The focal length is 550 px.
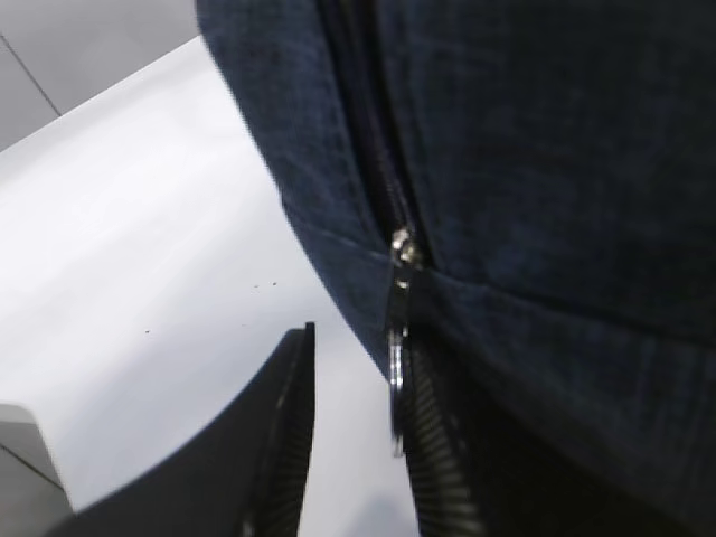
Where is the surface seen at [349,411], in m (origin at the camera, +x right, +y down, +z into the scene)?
(-0.004, 0.058, 0.196)

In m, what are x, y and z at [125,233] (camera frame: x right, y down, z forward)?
(-0.148, -0.009, 0.348)

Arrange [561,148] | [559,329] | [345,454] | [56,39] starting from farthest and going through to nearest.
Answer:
[56,39] > [345,454] > [559,329] > [561,148]

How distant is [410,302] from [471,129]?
0.048 m

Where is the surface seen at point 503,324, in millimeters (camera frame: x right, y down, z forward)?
(24, 13, 90)

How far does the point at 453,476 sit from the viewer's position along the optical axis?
72 millimetres

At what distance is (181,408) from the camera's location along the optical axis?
222 mm

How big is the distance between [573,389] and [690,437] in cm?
1.7

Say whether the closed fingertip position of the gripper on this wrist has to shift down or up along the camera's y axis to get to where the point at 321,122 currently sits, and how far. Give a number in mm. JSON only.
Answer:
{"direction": "up", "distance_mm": 45}

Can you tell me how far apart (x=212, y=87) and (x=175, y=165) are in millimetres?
142

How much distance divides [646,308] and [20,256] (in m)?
0.406

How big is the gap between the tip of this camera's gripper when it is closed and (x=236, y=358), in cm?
12.5

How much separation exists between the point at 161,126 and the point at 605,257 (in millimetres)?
470

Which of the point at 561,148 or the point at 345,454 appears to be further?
the point at 345,454

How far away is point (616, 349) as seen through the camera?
79 mm

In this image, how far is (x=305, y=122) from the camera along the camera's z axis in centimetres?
9.0

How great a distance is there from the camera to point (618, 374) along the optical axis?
0.268ft

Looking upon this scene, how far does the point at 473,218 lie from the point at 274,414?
0.042 meters

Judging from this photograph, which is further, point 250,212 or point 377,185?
point 250,212

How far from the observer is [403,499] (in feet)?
0.542

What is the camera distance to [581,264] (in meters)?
0.072

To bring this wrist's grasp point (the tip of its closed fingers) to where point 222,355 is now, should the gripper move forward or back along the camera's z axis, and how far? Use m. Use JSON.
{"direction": "forward", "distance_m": 0.117}

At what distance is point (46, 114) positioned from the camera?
72.6 cm

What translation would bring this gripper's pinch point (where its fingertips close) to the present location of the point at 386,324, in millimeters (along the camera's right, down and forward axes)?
(7, -9, -6)

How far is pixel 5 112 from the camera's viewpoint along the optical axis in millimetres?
696

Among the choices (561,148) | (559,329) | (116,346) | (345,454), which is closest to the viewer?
(561,148)
